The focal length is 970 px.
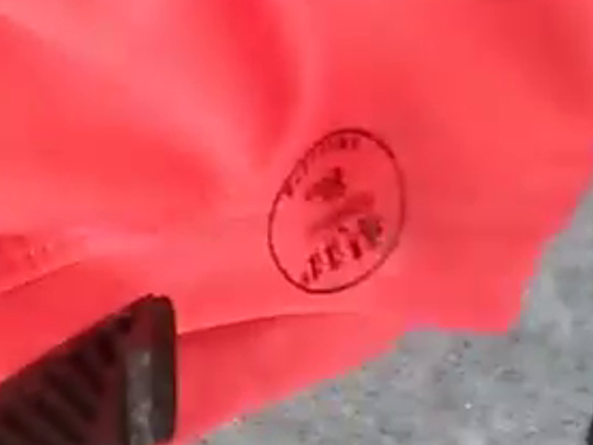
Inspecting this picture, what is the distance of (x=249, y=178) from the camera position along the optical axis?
151 millimetres

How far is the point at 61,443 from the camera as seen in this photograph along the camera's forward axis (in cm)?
10.4

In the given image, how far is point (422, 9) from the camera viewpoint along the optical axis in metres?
0.14

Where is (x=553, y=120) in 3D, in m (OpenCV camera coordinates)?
(0.038, -0.015, 0.146)

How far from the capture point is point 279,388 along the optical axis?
179 mm

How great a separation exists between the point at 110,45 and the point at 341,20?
34mm

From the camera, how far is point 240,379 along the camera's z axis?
0.581 ft

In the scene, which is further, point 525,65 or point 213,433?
point 213,433

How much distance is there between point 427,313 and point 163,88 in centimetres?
6.1

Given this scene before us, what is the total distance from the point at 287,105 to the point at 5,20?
0.04 m

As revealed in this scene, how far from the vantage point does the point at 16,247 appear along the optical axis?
15.9cm

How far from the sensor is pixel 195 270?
6.25 inches

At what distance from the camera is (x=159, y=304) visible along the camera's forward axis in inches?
5.16

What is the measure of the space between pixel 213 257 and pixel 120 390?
44 millimetres

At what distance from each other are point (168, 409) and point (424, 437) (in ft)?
0.23

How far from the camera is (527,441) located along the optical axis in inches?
7.29

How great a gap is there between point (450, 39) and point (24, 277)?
0.262 ft

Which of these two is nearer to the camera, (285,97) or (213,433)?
(285,97)

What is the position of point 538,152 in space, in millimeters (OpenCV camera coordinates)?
(36, -11, 149)

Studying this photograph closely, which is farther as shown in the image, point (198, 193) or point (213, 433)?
point (213, 433)

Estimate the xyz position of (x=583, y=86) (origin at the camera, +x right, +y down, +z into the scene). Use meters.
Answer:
(0.041, -0.020, 0.144)
